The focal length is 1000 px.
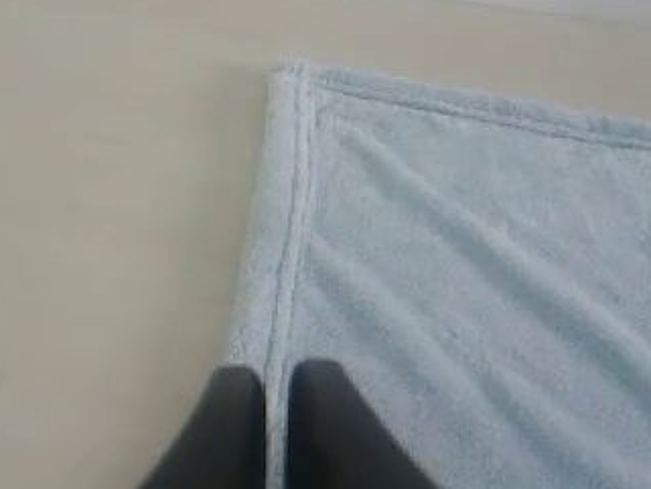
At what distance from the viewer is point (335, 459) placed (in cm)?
9.1

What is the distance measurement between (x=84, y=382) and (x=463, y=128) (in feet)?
0.867

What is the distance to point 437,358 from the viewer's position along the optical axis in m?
0.386

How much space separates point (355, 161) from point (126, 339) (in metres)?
0.168

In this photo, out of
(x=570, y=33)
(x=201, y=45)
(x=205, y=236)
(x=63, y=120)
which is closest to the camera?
(x=205, y=236)

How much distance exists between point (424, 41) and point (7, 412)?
0.371m

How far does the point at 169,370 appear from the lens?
14.26 inches

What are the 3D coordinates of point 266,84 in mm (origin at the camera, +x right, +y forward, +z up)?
(-32, 539, 87)

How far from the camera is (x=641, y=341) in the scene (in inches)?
16.17

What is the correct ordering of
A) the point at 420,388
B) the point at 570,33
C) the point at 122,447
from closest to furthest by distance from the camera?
the point at 122,447 < the point at 420,388 < the point at 570,33

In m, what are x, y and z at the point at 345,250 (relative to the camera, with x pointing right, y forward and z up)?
(0.009, 0.433, -0.003)

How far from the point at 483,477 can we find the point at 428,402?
0.116 feet

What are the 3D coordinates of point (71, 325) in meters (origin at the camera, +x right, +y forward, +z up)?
(-0.095, 0.372, -0.030)

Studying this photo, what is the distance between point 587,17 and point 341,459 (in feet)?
2.052

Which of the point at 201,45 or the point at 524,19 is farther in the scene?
the point at 524,19

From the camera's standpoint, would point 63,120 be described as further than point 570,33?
No

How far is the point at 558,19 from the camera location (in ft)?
2.188

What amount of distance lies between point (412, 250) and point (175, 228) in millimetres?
104

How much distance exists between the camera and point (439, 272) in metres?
0.430

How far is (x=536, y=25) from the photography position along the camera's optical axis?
0.652m

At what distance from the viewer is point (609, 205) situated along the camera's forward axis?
49.1 centimetres

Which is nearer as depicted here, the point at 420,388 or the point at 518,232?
the point at 420,388

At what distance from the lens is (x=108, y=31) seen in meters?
0.561
